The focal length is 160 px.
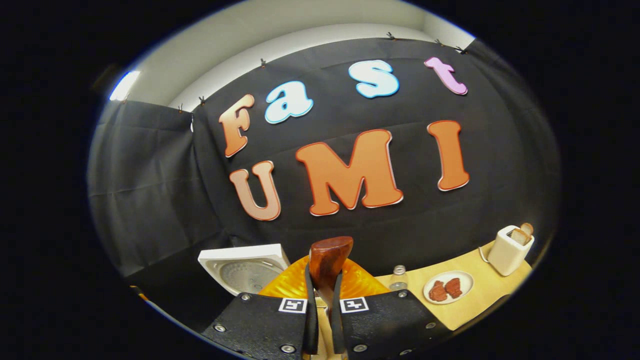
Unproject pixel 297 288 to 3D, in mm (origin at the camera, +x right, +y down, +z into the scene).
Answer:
(-14, 73, 78)

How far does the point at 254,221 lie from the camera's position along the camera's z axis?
766mm

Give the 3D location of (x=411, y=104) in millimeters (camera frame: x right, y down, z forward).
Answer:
(345, -344, 472)

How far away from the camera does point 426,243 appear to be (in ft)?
1.706

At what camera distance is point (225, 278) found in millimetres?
272

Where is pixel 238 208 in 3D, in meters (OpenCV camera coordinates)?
(-0.466, 0.159, 0.811)

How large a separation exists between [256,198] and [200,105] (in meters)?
0.934

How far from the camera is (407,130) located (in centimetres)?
49.4

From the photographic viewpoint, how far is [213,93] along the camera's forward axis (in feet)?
2.453

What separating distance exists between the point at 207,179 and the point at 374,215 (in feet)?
3.082

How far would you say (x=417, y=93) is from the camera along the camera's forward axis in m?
0.453

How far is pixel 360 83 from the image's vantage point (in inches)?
20.11

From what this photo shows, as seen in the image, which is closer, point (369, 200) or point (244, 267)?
point (244, 267)

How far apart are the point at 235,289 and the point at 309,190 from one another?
1.557 feet

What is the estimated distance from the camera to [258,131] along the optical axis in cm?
65.8

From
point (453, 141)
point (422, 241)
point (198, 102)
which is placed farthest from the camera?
point (198, 102)

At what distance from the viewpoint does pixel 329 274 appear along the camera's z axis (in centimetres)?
9.4

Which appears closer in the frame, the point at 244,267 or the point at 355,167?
the point at 244,267

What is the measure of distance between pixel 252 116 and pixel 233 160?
0.270 metres

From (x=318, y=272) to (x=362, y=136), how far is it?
1.758ft

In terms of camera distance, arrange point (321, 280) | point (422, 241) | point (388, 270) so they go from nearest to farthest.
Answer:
point (321, 280) → point (422, 241) → point (388, 270)

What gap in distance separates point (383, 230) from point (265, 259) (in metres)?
0.461

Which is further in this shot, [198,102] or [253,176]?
[198,102]
